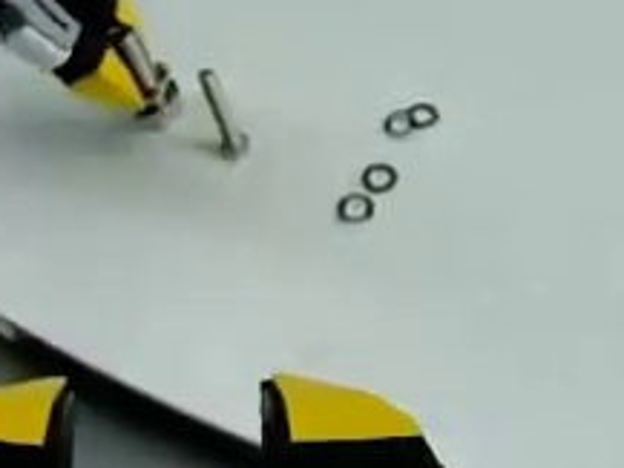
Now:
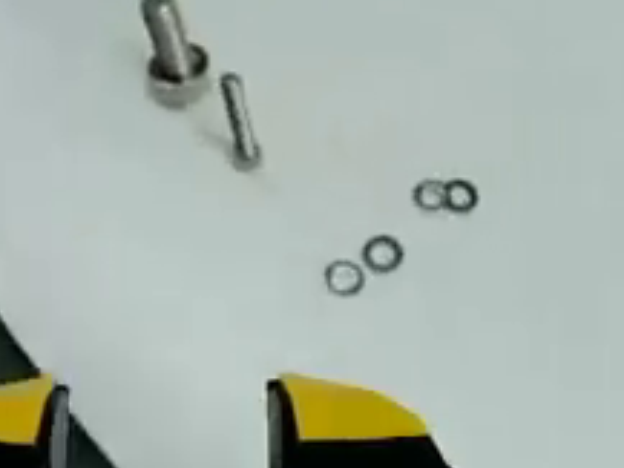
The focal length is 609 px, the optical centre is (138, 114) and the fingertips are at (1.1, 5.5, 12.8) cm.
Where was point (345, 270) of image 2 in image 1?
[352, 203]
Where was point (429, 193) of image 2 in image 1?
[398, 122]
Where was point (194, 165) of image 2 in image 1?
[188, 168]
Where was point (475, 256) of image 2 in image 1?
[453, 157]
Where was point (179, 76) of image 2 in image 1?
[154, 98]
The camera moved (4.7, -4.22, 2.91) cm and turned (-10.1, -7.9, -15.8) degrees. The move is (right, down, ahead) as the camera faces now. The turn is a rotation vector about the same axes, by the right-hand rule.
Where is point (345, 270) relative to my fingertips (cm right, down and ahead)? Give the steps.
Same point in image 1: (352, 203)
Lens distortion: significant, but it mostly cancels in the depth
With the camera's turn undone = (352, 203) rotated by (10.1, 7.9, 15.8) degrees = (426, 167)
Disparity in y = 167 − 270 = -103 px
Pixels from centre = 167 − 114 = 53 px
Depth = (focal length × move down − pixels from centre × move ahead) ÷ disparity = (609 × (-4.22) − 53 × 2.91) ÷ (-103) = (-2569.98 − 154.23) ÷ (-103) = -2724.21 ÷ (-103) = 26.4 cm
Right of the camera ≈ 9.6 cm
Down from the camera ≈ 7.3 cm
Offset = (right, down, depth) − fingertips = (9.6, 7.3, 26.4) − (1.1, 5.5, 12.8) = (8.5, 1.8, 13.6) cm
Would the fingertips close on that exact spot? no
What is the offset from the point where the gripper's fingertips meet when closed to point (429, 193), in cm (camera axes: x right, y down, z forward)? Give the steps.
Same point in image 1: (398, 122)
Lens distortion: significant, but it mostly cancels in the depth
With the camera's turn undone = (398, 122) rotated by (10.1, 7.9, 15.8) degrees = (506, 100)
Disparity in y = 100 − 193 = -93 px
Pixels from centre = 100 − 114 = -14 px
Depth = (focal length × move down − pixels from centre × move ahead) ÷ disparity = (609 × (-4.22) − (-14) × 2.91) ÷ (-93) = (-2569.98 − (-40.74)) ÷ (-93) = -2529.24 ÷ (-93) = 27.2 cm
Right of the camera ≈ 14.3 cm
Down from the camera ≈ 3.9 cm
Offset = (right, down, depth) − fingertips = (14.3, 3.9, 27.2) − (1.1, 5.5, 12.8) = (13.2, -1.6, 14.4) cm
Would the fingertips close on that exact spot? no
